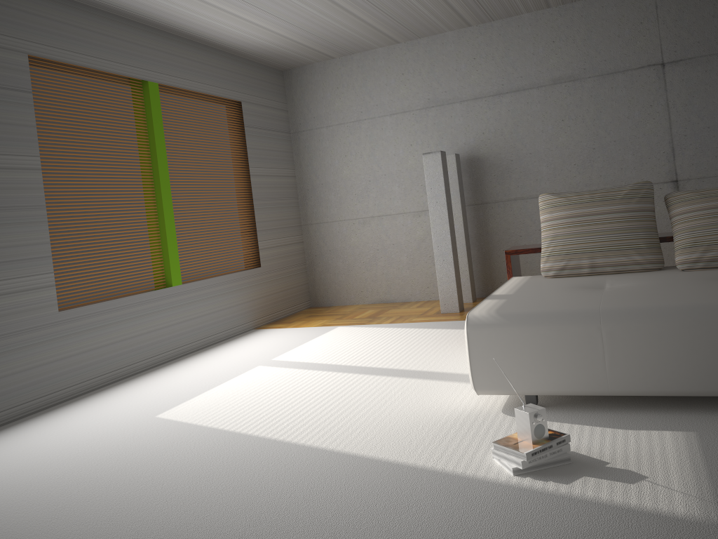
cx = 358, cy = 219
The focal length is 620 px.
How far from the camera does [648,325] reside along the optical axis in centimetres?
293

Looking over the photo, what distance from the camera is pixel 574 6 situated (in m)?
6.72

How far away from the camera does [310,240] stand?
814 centimetres

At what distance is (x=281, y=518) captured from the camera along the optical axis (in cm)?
235

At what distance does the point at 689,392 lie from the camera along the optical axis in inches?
114

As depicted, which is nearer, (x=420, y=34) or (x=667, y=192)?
(x=667, y=192)

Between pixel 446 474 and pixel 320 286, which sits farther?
pixel 320 286

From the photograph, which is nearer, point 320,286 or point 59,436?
point 59,436

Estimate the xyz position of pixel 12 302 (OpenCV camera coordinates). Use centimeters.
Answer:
(-240, 57, 430)

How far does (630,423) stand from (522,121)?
4.63m

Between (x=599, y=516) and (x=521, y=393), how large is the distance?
1.11 m

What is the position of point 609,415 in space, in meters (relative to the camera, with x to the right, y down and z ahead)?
(1.22, 0.95, 3.02)

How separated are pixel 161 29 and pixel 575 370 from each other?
494cm

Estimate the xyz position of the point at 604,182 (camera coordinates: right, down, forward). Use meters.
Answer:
(2.65, -0.40, 6.69)

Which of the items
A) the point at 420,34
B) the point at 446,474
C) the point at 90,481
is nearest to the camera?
the point at 446,474

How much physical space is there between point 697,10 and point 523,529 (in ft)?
19.6

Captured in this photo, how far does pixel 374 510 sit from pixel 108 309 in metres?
3.47

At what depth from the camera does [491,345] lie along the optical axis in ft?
10.6

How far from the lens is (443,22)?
6904 mm

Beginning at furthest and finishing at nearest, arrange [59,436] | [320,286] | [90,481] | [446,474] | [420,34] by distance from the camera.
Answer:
1. [320,286]
2. [420,34]
3. [59,436]
4. [90,481]
5. [446,474]

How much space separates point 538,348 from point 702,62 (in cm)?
462

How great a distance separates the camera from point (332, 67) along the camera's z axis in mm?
7890

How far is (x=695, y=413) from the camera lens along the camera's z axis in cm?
292
